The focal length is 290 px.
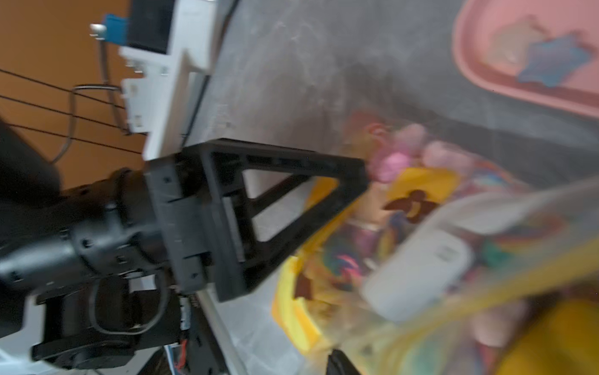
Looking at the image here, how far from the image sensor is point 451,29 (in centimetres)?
18.8

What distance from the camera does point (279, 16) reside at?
30.0cm

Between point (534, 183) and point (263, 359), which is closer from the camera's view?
point (534, 183)

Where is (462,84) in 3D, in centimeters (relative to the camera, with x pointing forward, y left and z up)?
(17.9, -8.7, 5.2)

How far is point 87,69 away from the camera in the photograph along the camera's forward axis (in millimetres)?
409

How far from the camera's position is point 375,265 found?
14.6cm

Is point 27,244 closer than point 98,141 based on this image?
Yes

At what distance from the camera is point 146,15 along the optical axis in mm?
140

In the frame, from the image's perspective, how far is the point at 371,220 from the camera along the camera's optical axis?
0.150m

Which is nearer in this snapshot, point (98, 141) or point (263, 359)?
point (263, 359)

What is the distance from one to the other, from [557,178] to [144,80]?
0.675 feet

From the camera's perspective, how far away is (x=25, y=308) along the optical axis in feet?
0.477

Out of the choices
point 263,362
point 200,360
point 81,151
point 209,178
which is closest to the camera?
point 209,178

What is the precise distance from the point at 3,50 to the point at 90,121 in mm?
136

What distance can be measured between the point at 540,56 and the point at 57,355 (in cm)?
38.6

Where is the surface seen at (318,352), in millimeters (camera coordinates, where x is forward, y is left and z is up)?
(172, -10, -92)

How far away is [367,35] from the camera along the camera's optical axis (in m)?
0.226

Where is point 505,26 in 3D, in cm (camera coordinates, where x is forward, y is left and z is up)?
(16.8, -9.9, 7.4)

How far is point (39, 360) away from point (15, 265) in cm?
15.3

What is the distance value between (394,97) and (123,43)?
0.166 metres

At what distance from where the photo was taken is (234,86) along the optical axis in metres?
0.340

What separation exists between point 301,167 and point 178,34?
92 millimetres

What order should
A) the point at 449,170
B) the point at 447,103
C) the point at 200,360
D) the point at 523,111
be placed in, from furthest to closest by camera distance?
1. the point at 200,360
2. the point at 447,103
3. the point at 523,111
4. the point at 449,170
